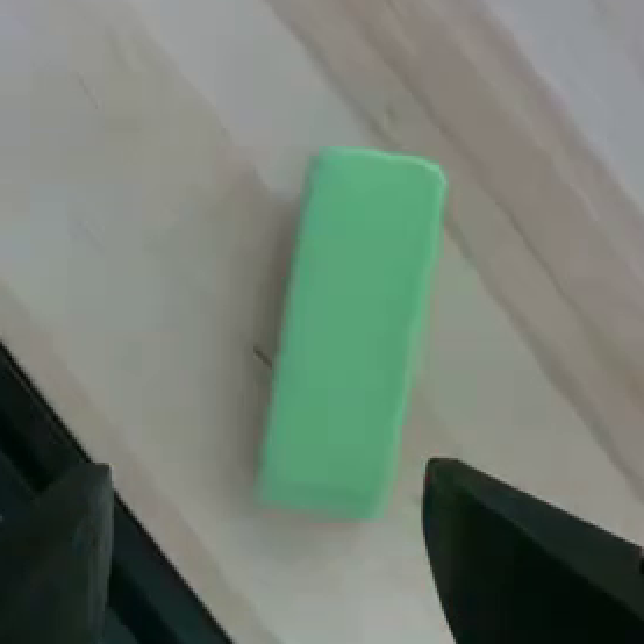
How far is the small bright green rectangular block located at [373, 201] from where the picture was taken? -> 4.6 inches
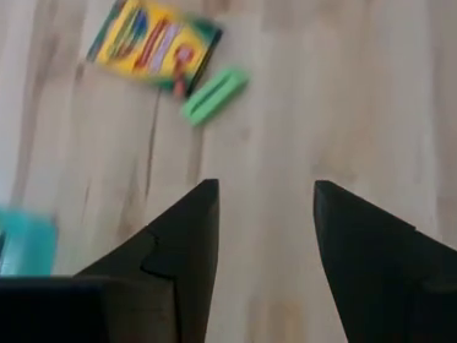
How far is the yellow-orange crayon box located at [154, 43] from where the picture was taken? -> 13.8 inches
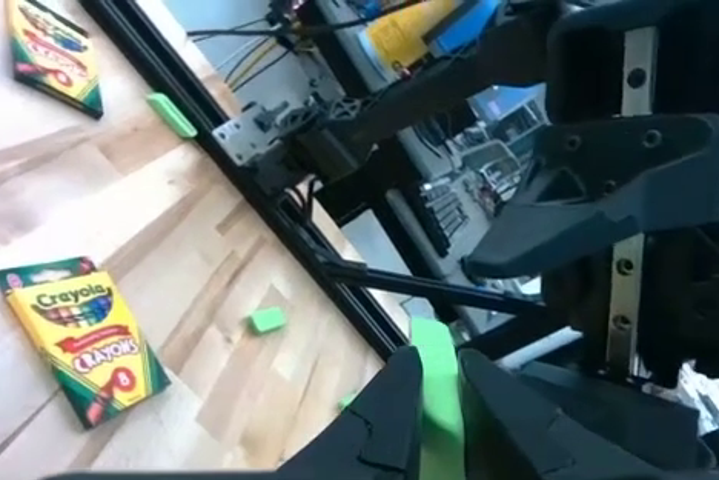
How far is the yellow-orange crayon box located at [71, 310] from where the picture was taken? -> 12.9 inches
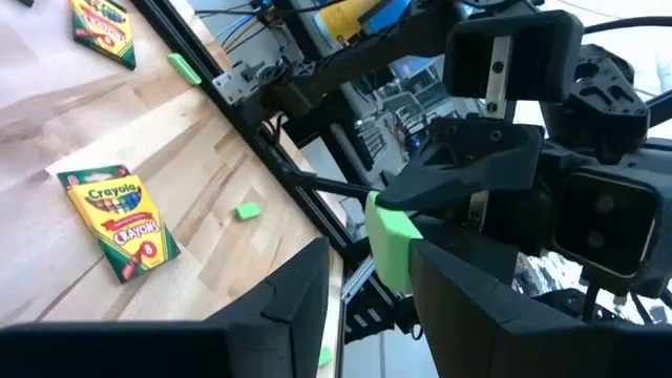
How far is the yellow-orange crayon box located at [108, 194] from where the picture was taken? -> 12.7 inches
